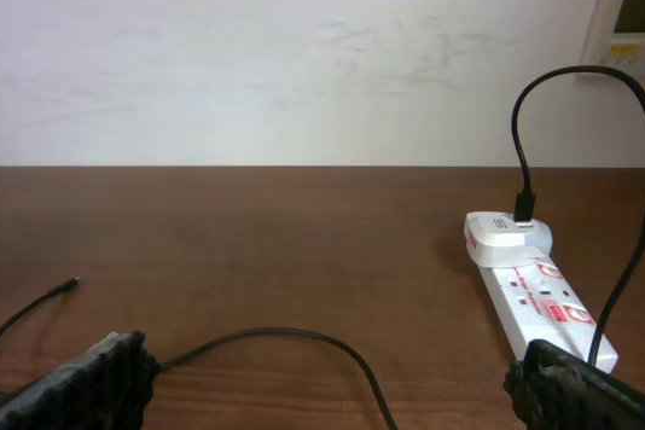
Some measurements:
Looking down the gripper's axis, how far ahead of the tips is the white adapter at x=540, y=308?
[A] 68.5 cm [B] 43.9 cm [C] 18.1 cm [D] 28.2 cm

C

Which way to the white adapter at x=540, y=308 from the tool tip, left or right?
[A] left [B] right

B

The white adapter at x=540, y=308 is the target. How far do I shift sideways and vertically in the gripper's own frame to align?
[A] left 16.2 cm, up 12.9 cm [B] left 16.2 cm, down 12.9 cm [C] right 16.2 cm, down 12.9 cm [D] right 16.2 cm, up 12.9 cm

C

